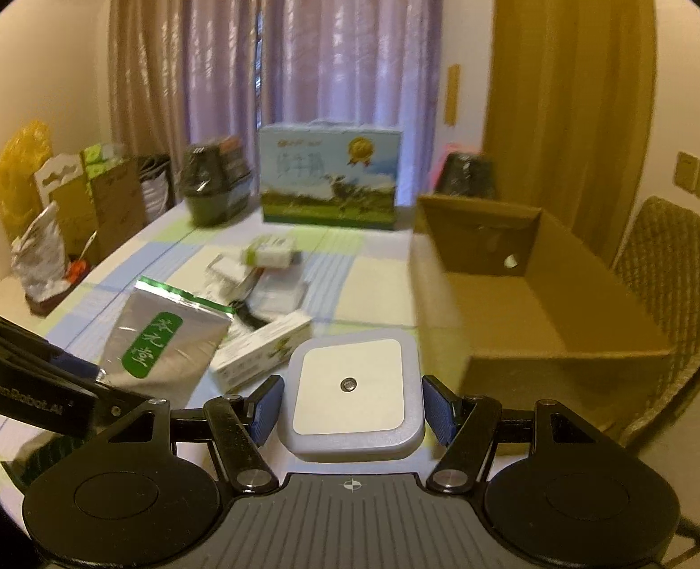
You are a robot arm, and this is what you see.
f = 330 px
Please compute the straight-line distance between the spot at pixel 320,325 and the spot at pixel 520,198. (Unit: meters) 0.63 m
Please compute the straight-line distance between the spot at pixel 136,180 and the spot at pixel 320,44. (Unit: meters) 1.04 m
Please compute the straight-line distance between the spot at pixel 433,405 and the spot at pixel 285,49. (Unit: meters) 1.63 m
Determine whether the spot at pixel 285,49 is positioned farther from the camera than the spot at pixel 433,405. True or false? true
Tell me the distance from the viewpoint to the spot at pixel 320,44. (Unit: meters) 1.25 m
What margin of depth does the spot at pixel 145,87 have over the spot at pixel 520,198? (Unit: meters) 0.62 m
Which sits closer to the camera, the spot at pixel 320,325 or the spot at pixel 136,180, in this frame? the spot at pixel 320,325
